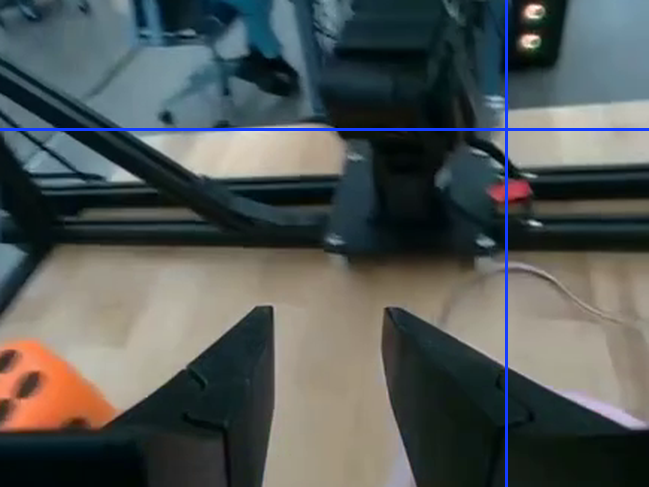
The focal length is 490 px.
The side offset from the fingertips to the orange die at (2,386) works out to 16.7 centimetres left.
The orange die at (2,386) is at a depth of 26.1 centimetres.
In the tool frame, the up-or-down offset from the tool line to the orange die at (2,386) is 10.8 centimetres down.
